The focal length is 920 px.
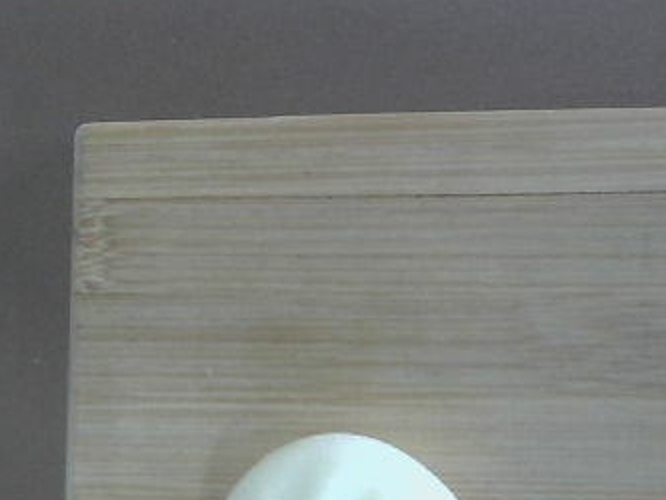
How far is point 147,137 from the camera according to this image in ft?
0.735

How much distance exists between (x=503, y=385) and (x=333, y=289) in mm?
44

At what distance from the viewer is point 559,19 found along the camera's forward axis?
0.232 metres

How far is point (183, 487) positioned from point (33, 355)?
0.056m

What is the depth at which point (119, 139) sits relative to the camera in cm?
22.5

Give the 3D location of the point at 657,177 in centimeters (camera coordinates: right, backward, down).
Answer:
(7.4, -21.3, -1.7)

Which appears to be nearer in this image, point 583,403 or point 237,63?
point 583,403

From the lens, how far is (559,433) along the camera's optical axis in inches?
8.39

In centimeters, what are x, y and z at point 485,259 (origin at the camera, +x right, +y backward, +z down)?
(3.5, -21.6, 0.2)

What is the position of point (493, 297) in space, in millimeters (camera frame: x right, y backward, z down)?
(37, -215, 11)

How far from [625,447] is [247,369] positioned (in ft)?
0.284

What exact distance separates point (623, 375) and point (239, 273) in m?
0.090

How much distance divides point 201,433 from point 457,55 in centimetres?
11.3

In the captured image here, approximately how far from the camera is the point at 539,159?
0.708ft

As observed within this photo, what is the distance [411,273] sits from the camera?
217mm

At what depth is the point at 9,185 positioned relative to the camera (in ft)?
0.798

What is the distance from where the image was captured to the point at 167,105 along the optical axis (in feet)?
0.787

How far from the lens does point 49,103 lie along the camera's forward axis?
24.3 cm

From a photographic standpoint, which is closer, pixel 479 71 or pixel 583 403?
pixel 583 403

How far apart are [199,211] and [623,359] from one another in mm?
103
